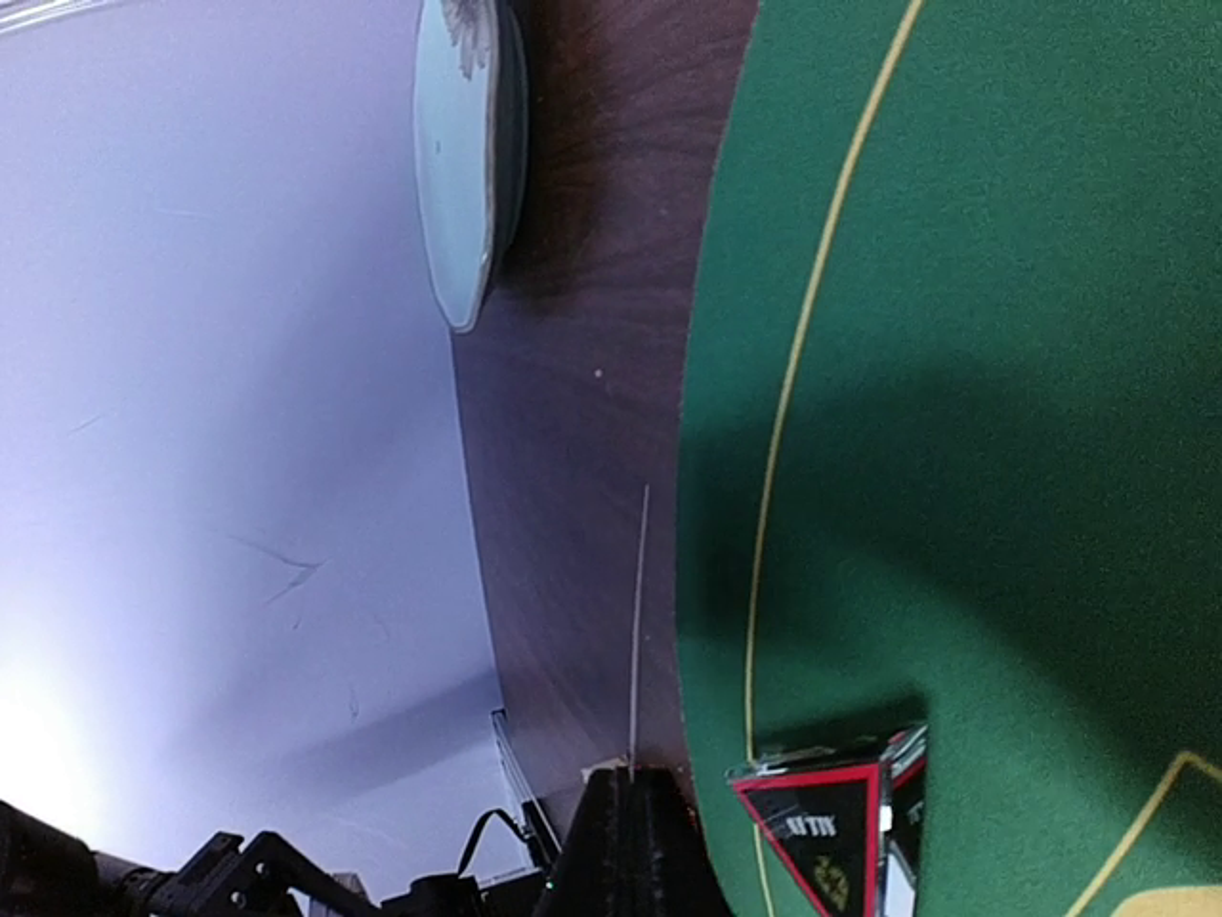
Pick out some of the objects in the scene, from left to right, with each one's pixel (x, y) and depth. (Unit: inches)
black red triangular box: [844, 824], 4.2 in
green felt mat: [997, 501], 3.2 in

